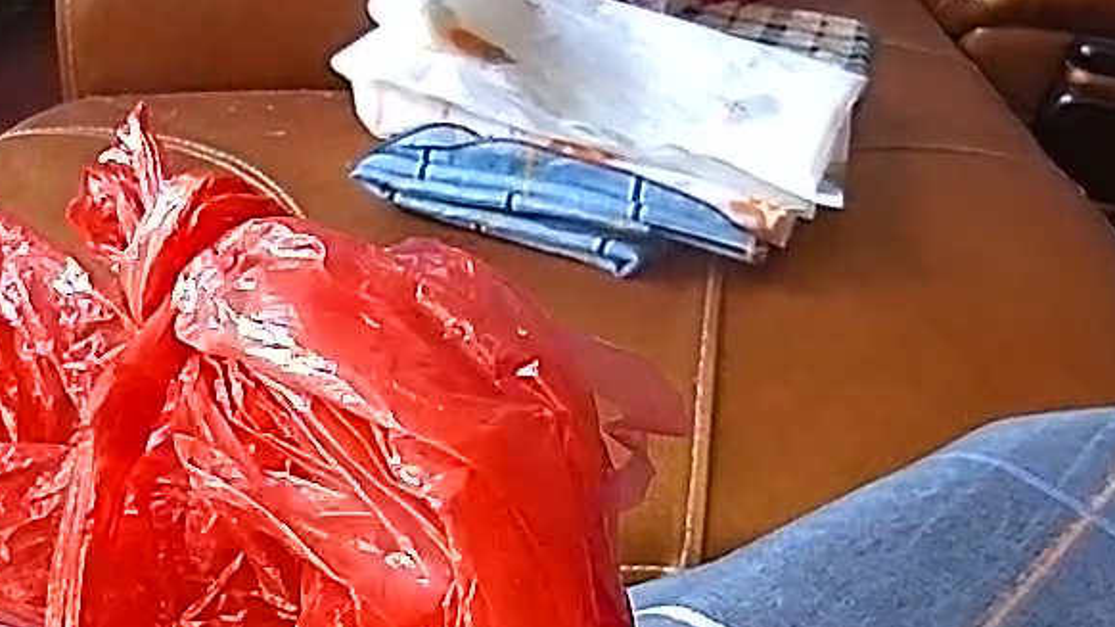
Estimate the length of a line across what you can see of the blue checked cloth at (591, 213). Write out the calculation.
Real size ≈ 28.1 cm
Endpoints: (376, 149), (752, 262)
Apparent size = √((752 − 376)² + (262 − 149)²) = 393 px
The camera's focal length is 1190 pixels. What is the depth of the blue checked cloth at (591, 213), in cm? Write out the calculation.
Distance from the camera = focal length × real size / apparent size = 1190 × 28.1 / 393 = 85.1 cm
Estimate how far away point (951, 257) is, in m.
0.81
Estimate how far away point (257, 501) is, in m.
0.10
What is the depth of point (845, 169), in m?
0.85
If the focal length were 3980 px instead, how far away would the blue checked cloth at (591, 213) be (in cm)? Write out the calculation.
Distance from the camera = focal length × real size / apparent size = 3980 × 28.1 / 393 = 284.6 cm
